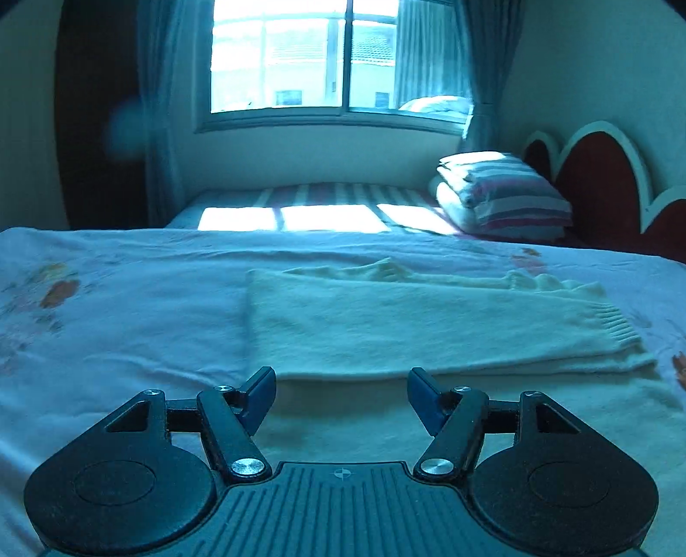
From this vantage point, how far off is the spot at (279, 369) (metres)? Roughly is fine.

Approx. 0.21 m

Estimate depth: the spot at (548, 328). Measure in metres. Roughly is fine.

Approx. 0.27 m

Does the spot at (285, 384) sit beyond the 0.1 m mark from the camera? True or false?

True

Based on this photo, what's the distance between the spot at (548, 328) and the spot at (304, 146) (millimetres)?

Approx. 1722 mm

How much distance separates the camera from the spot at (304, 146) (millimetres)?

Approx. 1733 mm

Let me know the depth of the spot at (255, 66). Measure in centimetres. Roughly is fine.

Approx. 159 cm

